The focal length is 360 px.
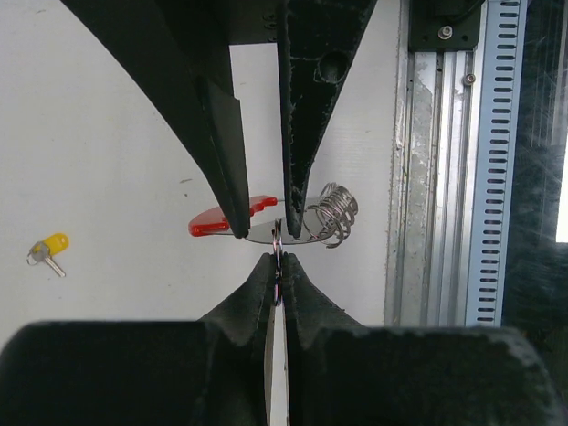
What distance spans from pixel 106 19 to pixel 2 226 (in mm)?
489

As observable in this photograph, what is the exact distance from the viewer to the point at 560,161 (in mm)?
376

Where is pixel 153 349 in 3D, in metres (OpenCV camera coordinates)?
(-0.012, 0.012, 0.032)

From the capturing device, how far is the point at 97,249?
0.433m

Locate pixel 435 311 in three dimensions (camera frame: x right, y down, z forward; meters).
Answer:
(0.170, 0.110, 0.400)

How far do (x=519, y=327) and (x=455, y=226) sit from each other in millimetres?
133

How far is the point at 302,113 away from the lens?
0.100 meters

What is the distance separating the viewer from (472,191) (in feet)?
1.268

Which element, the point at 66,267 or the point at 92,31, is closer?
the point at 92,31

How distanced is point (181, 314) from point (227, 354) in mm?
420

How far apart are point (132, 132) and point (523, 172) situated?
43.8 cm

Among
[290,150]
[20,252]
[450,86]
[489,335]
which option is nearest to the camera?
[489,335]

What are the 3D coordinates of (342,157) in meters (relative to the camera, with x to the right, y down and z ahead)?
(0.065, -0.061, 0.396)

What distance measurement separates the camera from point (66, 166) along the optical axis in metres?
0.429

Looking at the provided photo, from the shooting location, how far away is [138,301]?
43.2 cm

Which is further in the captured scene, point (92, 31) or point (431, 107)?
point (431, 107)

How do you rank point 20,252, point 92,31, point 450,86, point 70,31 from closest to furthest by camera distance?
point 92,31
point 450,86
point 70,31
point 20,252

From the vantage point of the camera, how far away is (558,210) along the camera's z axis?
0.379 metres

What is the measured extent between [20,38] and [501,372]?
1.840ft

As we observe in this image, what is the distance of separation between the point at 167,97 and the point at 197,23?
0.021 metres

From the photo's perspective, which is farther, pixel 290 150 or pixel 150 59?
pixel 290 150

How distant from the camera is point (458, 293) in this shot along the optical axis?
1.296ft

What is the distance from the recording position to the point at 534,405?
0.029 meters
